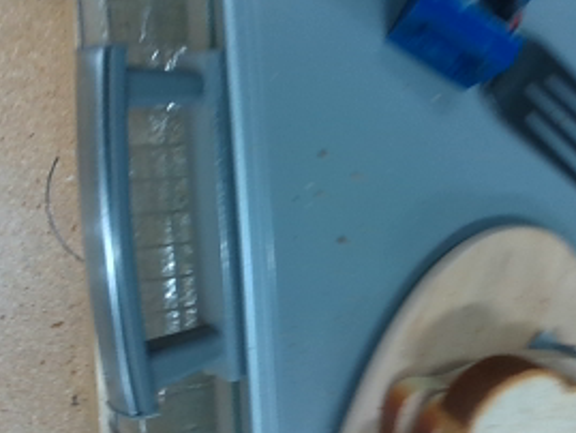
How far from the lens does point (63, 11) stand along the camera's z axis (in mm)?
445

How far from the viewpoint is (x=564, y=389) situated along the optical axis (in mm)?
240

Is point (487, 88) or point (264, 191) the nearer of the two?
point (264, 191)

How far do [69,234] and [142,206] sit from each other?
0.093 meters

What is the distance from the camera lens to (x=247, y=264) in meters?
0.254

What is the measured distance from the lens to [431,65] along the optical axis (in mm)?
266

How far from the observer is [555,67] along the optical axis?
29.7 centimetres

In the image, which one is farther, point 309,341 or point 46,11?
point 46,11

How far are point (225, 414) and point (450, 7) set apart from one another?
183 millimetres

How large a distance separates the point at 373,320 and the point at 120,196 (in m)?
0.118

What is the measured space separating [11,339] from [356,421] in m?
0.294

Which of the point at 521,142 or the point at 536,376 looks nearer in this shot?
the point at 536,376

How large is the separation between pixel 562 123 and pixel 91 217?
0.215 meters

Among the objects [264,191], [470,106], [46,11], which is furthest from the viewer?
[46,11]

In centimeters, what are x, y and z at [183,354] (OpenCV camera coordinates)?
(-3.9, 5.1, 24.8)

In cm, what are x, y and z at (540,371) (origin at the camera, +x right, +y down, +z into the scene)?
(9.1, 5.6, 23.5)

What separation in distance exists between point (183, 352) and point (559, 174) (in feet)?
0.629

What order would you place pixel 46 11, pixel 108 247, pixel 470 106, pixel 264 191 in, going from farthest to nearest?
pixel 46 11, pixel 470 106, pixel 264 191, pixel 108 247

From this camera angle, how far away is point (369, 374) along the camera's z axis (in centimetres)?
26.4

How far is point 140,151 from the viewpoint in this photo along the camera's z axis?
1.303 feet

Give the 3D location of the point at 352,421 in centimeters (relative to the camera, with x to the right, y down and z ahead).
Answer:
(2.6, 8.1, 26.3)

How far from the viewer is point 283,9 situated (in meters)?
0.246

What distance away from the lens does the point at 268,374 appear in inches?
10.27
